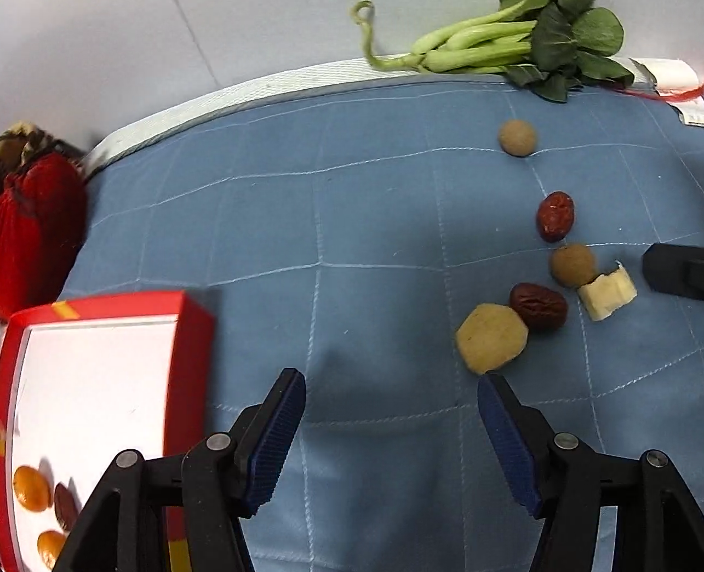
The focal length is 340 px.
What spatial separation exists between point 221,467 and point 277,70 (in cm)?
33.0

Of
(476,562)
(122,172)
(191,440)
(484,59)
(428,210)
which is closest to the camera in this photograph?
(476,562)

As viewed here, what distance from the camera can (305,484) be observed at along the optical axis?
0.415 ft

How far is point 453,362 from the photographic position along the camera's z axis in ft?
0.45

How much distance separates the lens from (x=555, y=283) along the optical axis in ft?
0.46

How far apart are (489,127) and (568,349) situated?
5.80 inches

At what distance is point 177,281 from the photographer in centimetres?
18.9

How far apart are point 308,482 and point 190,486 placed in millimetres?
81

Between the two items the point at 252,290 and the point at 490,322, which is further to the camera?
the point at 252,290

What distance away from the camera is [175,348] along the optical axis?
13.7 cm

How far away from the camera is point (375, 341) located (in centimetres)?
14.9

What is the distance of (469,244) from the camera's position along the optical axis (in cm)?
15.8

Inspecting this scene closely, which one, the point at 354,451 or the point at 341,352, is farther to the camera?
the point at 341,352

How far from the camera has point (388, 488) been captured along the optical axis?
120 mm

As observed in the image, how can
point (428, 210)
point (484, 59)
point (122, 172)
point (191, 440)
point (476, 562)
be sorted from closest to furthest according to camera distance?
point (476, 562), point (191, 440), point (428, 210), point (484, 59), point (122, 172)

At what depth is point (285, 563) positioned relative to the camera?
4.26 inches

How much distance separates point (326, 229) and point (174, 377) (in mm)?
108

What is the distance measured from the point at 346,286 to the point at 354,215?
0.138ft

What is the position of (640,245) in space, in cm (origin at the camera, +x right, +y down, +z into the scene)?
(15.4, -2.2, 13.1)

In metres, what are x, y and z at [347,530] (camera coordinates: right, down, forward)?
(-0.005, 0.101, 0.114)

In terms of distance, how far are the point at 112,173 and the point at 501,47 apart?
1.242 ft

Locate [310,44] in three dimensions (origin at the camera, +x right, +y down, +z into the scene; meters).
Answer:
(-0.045, -0.222, 0.251)

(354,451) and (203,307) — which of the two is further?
(203,307)
